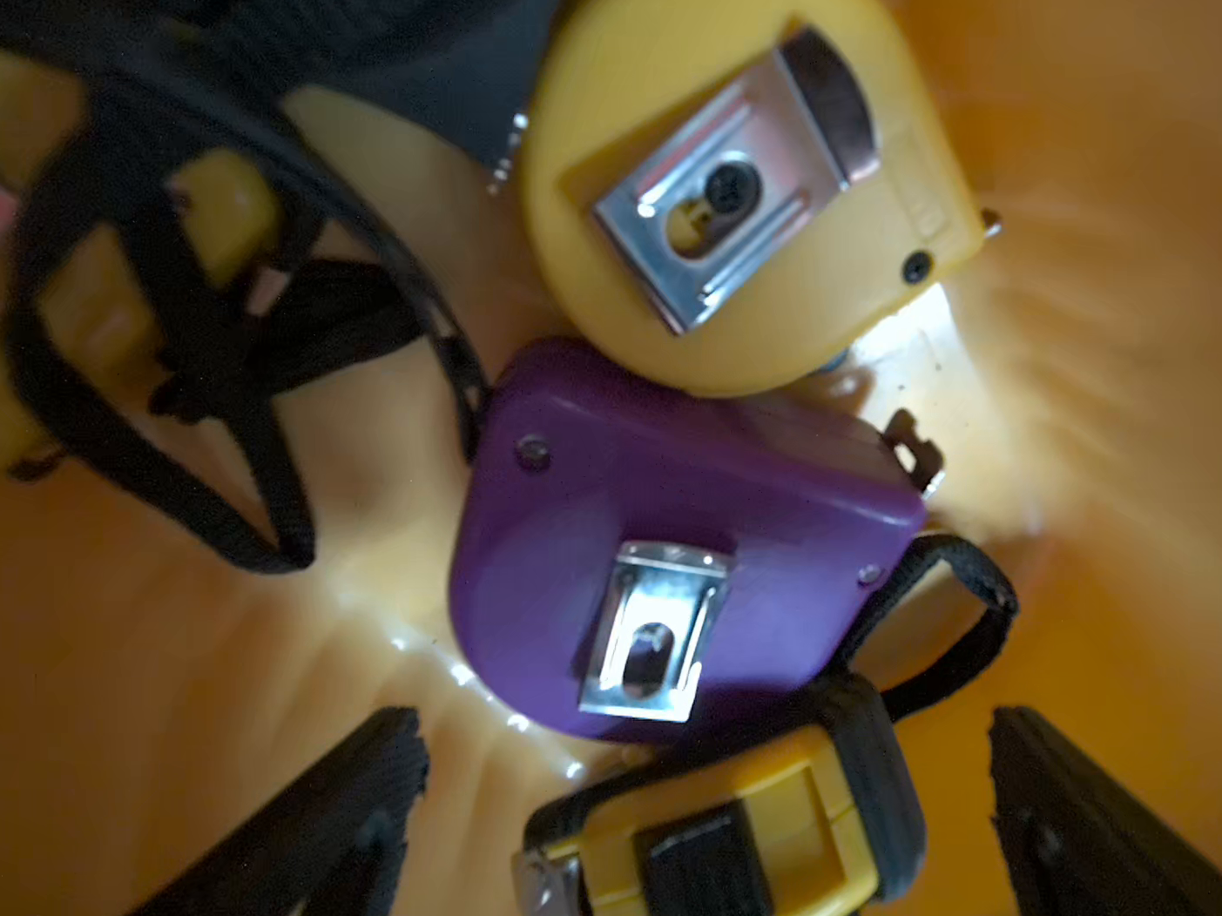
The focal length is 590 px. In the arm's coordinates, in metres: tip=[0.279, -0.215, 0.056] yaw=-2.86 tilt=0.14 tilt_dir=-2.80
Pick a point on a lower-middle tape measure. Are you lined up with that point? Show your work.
Lower-middle tape measure: at (713, 846)
Where the gripper would land: (686, 698)
Offset right in the image ≈ 0.003 m
Offset up in the image ≈ -0.015 m
Image right, in the arm's axes = (cos(yaw), sin(yaw)) = (cos(-2.86), sin(-2.86)) = (-0.961, -0.278)
Image up, in the arm's axes = (-sin(yaw), cos(yaw)) = (0.278, -0.961)
Move = offset right × image right + offset up × image up = 0.003 × (-0.961, -0.278) + (-0.015) × (0.278, -0.961) = (-0.007, 0.014) m
Target = tip + move = (0.279, -0.215) + (-0.007, 0.014) = (0.272, -0.201) m
Distance to move = √((-0.007)² + 0.014²) = 0.016 m
Lined up (within 0.02 m)? 0.016 < 0.02, so yes
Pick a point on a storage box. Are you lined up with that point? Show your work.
Storage box: at (1208, 352)
Where the gripper would land: (686, 698)
Offset right in the image ≈ 0.070 m
Offset up in the image ≈ 0.059 m
Image right, in the arm's axes = (cos(yaw), sin(yaw)) = (cos(-2.86), sin(-2.86)) = (-0.961, -0.278)
Image up, in the arm's axes = (-sin(yaw), cos(yaw)) = (0.278, -0.961)
Move = offset right × image right + offset up × image up = 0.070 × (-0.961, -0.278) + 0.059 × (0.278, -0.961) = (-0.051, -0.076) m
Target = tip + move = (0.279, -0.215) + (-0.051, -0.076) = (0.228, -0.291) m
Distance to move = √((-0.051)² + (-0.076)²) = 0.092 m
Lined up (within 0.02 m)? 0.092 ≥ 0.02, so no
